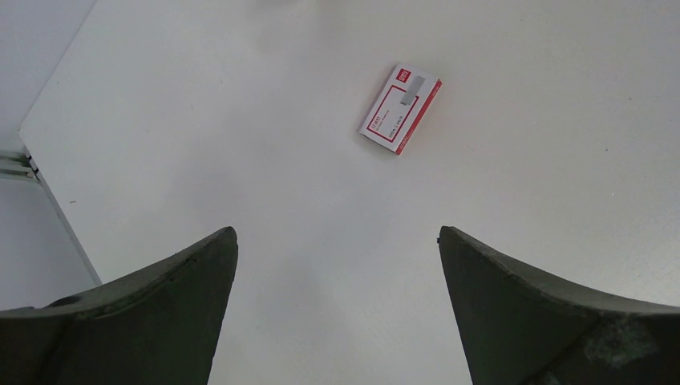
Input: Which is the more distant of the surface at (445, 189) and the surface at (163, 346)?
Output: surface at (445, 189)
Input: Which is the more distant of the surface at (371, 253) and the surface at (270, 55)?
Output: surface at (270, 55)
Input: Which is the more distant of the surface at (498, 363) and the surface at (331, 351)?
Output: surface at (331, 351)
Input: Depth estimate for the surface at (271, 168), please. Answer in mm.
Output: 339
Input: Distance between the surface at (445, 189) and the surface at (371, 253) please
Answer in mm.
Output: 80
